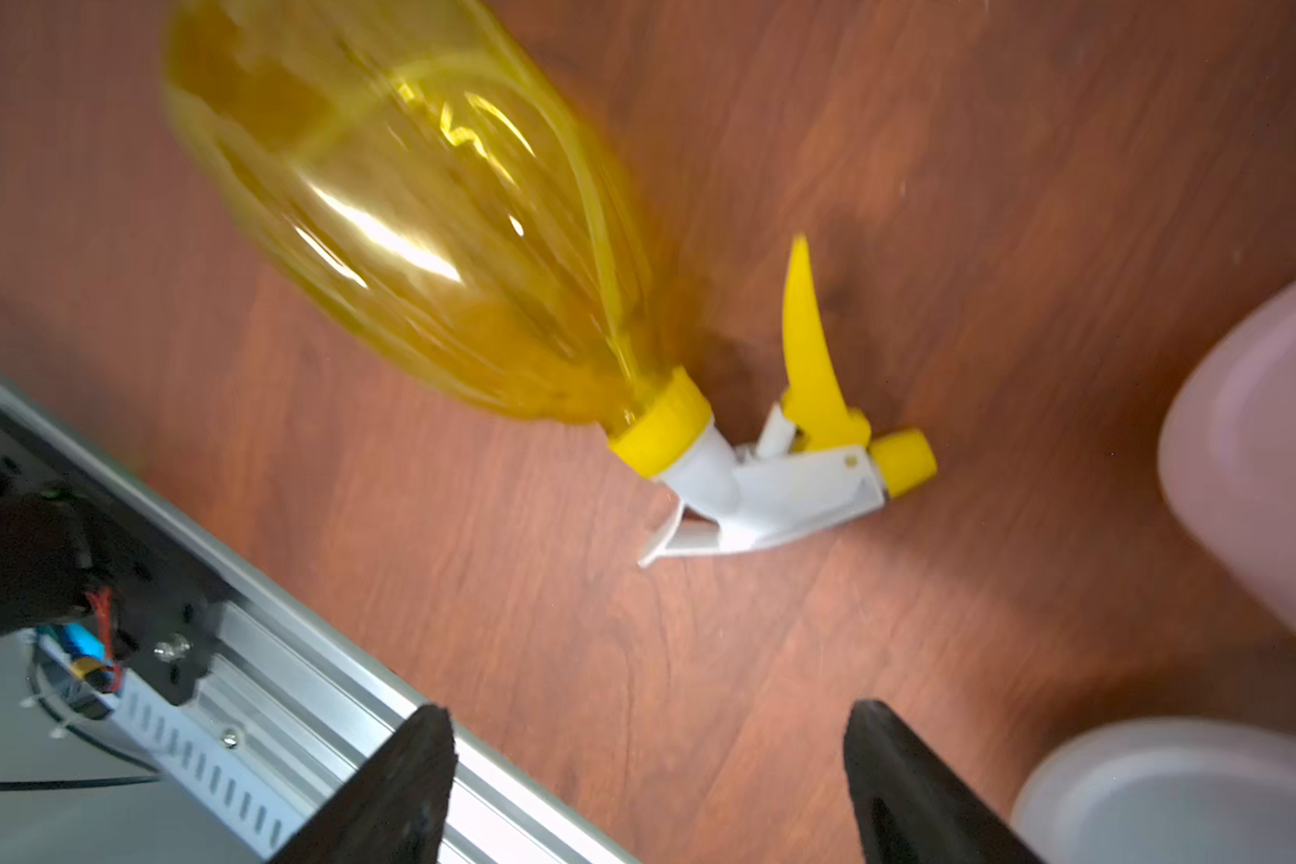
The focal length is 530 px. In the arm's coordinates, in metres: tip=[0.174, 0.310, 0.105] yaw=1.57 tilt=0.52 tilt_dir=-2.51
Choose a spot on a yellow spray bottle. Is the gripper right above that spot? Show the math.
Yellow spray bottle: at (396, 154)
Where the gripper would land: (742, 580)
Gap right in the image ≈ -0.063 m
Gap up in the image ≈ 0.108 m
Image right, in the arm's axes = (cos(yaw), sin(yaw)) = (cos(1.57), sin(1.57)) = (0.001, 1.000)
Image up, in the arm's axes = (-sin(yaw), cos(yaw)) = (-1.000, 0.001)
Move = gap right × image right + gap up × image up = -0.063 × (0.001, 1.000) + 0.108 × (-1.000, 0.001) = (-0.108, -0.063) m
Goal = tip + move = (0.174, 0.310) + (-0.108, -0.063) = (0.066, 0.247) m
Distance to move = √((-0.108)² + (-0.063)²) = 0.125 m
Lined up (within 0.02 m)? 0.125 ≥ 0.02, so no
